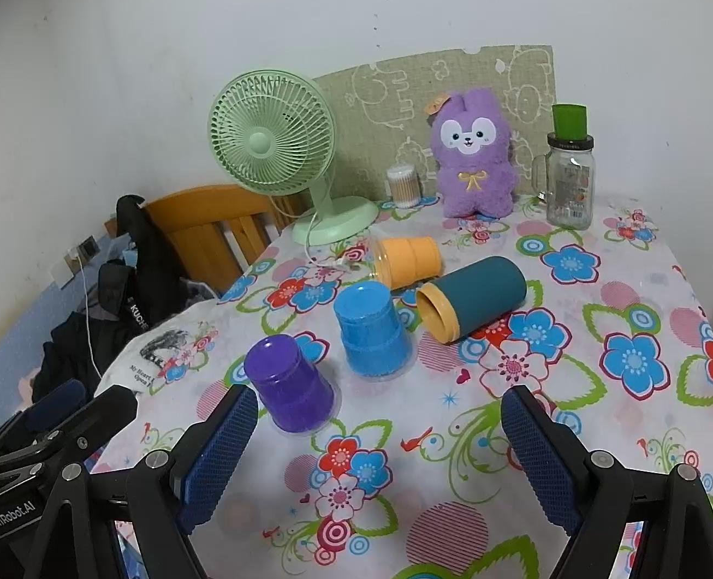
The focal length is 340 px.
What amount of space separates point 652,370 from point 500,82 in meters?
0.501

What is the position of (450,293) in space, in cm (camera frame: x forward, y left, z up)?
(31.3, -8.9, -0.4)

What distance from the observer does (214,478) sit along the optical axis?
0.257 ft

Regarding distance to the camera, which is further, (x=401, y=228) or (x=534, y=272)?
(x=401, y=228)

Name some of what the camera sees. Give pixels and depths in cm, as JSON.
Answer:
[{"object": "purple cup", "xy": [287, 383], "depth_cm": 26.5}, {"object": "teal cup", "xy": [470, 297], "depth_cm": 31.2}, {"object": "blue cup", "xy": [373, 331], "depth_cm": 29.3}]

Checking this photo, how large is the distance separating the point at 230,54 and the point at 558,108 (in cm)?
66.2

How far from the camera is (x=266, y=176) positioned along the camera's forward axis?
19.83 inches

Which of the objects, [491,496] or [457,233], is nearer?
[491,496]

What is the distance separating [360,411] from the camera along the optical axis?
0.990 ft

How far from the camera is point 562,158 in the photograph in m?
0.384

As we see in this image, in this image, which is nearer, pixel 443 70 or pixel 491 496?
pixel 491 496

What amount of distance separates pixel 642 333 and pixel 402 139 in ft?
1.723

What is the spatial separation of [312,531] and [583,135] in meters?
0.554

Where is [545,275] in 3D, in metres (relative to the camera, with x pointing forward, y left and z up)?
(0.374, -0.237, 0.019)

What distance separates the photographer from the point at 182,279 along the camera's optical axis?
1054 millimetres

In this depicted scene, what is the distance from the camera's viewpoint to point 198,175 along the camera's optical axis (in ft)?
2.730

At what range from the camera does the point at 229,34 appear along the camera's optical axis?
0.545 meters

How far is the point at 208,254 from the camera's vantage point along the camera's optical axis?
98.1 centimetres
